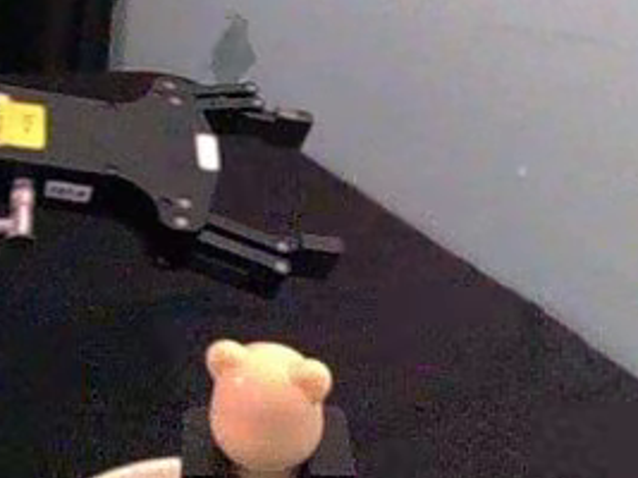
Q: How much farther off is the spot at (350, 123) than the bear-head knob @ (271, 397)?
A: The spot at (350, 123) is 598 mm farther back.
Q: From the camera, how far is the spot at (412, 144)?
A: I'd say 691 mm.
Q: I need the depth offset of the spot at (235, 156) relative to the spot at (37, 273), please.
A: Roughly 208 mm farther from the camera.
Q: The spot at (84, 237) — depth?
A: 581 mm from the camera.
